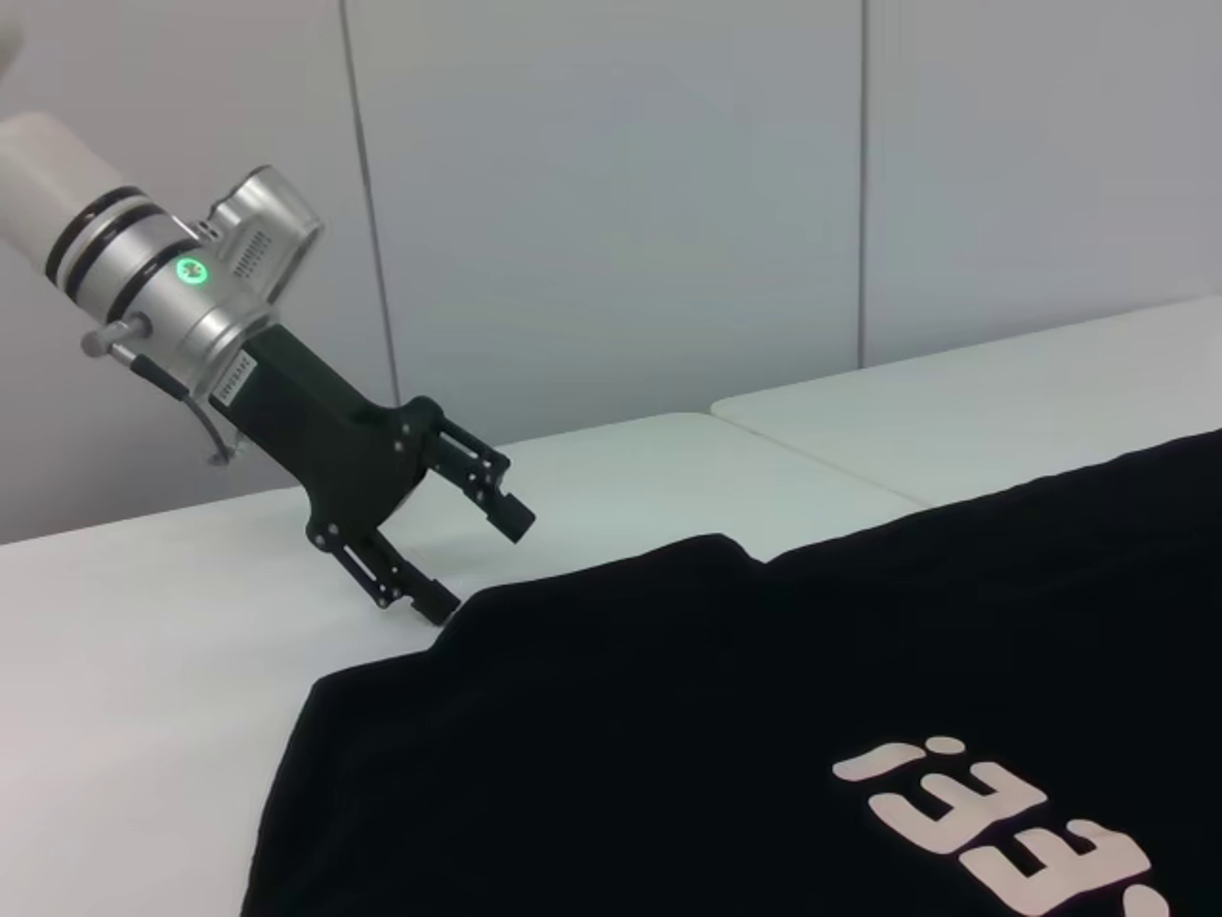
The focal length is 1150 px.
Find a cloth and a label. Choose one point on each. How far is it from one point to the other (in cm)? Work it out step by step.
Cloth: pixel (944, 711), depth ≈ 44.7 cm
Label: pixel (239, 371), depth ≈ 51.8 cm
Offset in the image plane ≈ 32.4 cm
Depth offset = 51.8 − 44.7 = 7.1 cm
Distance = √(offset in the image plane² + depth offset²) = √(32.4² + 7.1²) = 33.2 cm
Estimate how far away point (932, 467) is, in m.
0.72
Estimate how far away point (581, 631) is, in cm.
52.3
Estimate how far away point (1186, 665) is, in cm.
46.8
